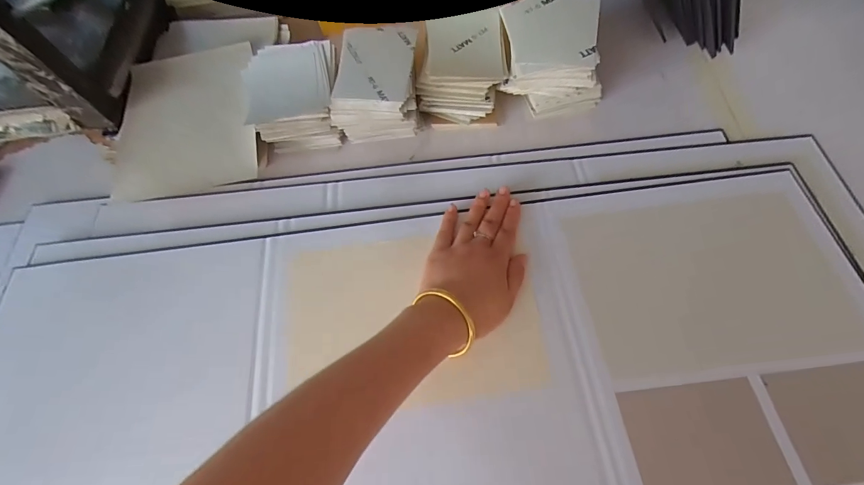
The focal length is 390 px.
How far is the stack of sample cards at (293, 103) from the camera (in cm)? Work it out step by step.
Opposite edges: (293, 43), (293, 151)
True span ~ 13.2 cm
Span in the image = 151 - 43 = 108 px
Depth = focal length * true span / span in the image = 390 * 13.2 / 108 = 47.7 cm
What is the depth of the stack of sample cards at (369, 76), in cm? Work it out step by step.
Opposite edges: (374, 27), (374, 141)
True span ~ 13.8 cm
Span in the image = 141 - 27 = 114 px
Depth = focal length * true span / span in the image = 390 * 13.8 / 114 = 47.2 cm
